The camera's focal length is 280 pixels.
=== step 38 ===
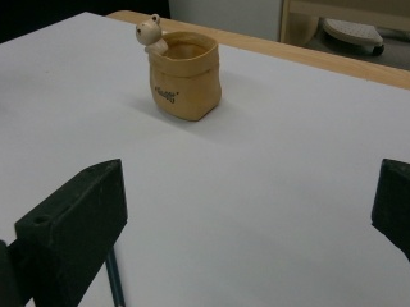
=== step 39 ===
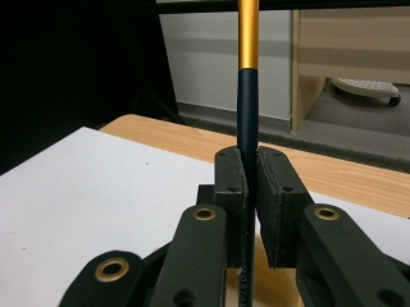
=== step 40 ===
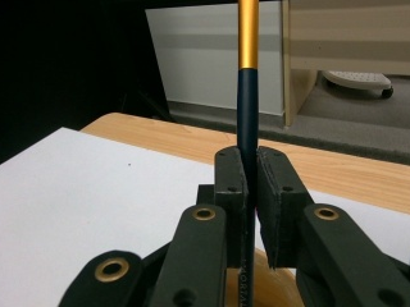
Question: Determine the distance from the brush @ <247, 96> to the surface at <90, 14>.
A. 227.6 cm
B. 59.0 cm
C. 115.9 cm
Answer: C. 115.9 cm

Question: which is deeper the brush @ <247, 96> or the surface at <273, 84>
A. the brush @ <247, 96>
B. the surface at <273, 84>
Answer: B. the surface at <273, 84>

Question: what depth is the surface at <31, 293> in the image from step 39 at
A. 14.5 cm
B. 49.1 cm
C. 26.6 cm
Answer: C. 26.6 cm

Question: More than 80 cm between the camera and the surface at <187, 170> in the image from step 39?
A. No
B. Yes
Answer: A. No

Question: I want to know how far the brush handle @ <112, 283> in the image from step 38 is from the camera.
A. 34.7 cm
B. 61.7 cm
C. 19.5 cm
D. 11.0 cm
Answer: C. 19.5 cm

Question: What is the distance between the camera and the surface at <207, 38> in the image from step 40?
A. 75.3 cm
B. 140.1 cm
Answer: B. 140.1 cm

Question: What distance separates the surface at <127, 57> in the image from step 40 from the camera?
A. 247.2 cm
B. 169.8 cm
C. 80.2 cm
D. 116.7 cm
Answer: D. 116.7 cm

